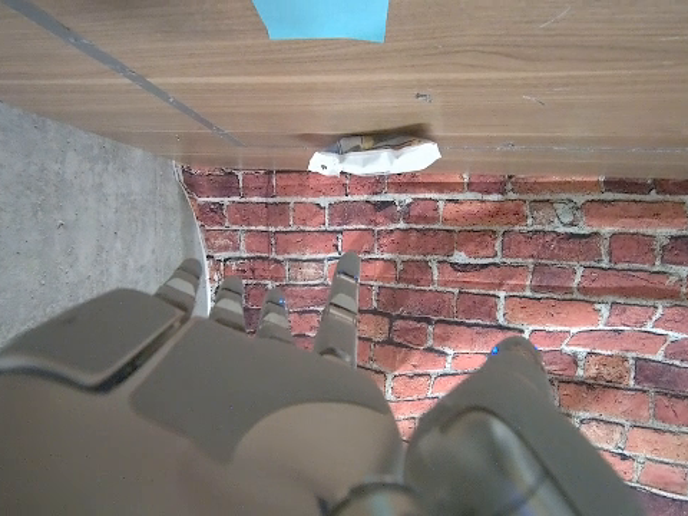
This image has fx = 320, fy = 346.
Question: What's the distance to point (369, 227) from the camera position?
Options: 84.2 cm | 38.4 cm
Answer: 84.2 cm

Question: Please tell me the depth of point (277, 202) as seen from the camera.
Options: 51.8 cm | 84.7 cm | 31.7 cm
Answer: 84.7 cm

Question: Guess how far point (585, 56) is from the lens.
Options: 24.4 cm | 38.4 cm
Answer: 24.4 cm

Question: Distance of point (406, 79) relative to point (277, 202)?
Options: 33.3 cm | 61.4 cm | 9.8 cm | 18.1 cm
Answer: 61.4 cm

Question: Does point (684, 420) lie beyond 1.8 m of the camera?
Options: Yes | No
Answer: No

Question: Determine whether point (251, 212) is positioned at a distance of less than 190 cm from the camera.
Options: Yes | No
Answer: Yes

